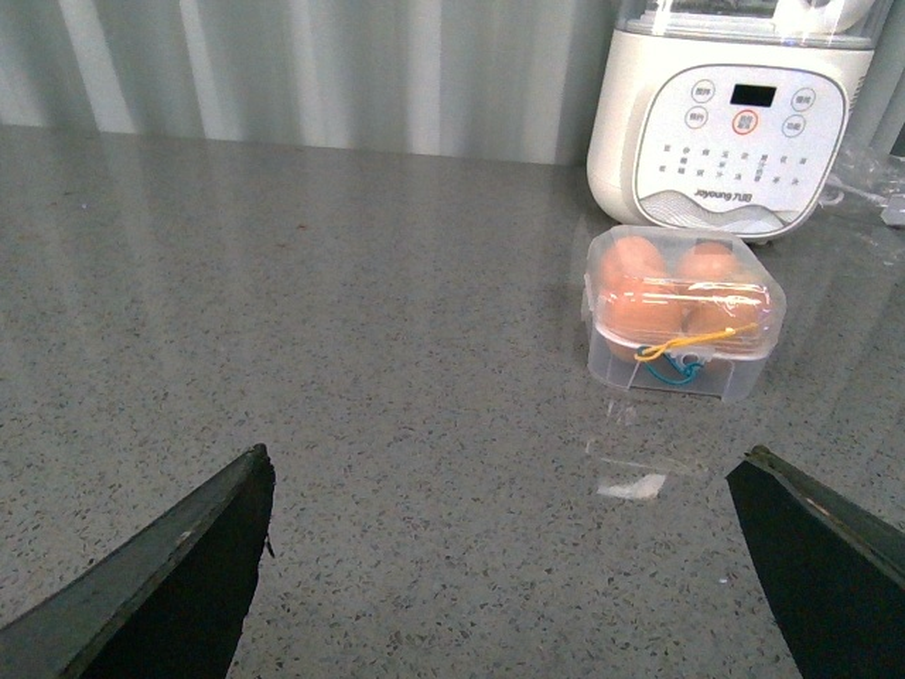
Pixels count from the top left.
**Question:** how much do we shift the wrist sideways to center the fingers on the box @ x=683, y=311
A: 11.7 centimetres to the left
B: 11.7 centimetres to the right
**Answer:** B

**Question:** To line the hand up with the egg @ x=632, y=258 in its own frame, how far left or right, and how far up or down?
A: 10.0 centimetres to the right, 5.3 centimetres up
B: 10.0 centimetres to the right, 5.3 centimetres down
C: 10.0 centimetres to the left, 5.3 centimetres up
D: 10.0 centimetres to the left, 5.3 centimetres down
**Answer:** B

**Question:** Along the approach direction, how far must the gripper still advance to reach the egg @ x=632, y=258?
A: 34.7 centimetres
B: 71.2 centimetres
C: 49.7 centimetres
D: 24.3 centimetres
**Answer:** D

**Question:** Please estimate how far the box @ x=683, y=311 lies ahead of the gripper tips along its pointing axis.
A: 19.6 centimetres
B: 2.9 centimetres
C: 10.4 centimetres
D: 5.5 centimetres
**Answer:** A

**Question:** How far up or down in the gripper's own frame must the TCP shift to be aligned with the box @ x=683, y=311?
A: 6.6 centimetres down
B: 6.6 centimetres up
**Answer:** A

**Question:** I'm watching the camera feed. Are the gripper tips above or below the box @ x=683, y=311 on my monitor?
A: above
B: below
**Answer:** B

